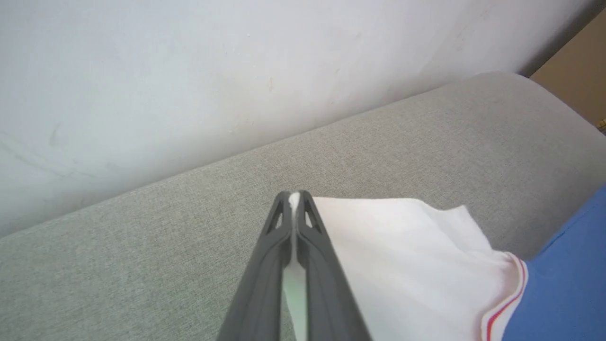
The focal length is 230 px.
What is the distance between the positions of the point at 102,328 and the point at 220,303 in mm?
68

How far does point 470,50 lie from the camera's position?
47.8 cm

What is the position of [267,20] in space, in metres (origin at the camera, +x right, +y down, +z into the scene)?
(-0.036, -0.163, 0.231)

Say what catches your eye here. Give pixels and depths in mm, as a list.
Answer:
- white wall (190, 71): 236 mm

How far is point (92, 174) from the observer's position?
279 millimetres

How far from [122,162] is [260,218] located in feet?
0.73

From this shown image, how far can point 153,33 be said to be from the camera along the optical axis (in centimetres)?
19.3

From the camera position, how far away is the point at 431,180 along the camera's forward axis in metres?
0.24

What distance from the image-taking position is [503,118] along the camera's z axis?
0.34m

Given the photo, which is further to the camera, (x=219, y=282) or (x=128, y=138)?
(x=128, y=138)

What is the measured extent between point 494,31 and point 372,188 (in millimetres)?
527

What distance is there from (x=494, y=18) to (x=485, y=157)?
0.36 metres

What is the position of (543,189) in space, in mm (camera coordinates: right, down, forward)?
(282, 10, 258)

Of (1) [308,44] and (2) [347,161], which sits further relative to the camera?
(1) [308,44]

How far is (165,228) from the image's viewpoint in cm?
17.2

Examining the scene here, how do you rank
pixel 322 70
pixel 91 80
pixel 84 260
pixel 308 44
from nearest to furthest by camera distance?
pixel 84 260, pixel 91 80, pixel 308 44, pixel 322 70

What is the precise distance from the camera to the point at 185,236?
0.17m

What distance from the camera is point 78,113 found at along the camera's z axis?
216 mm
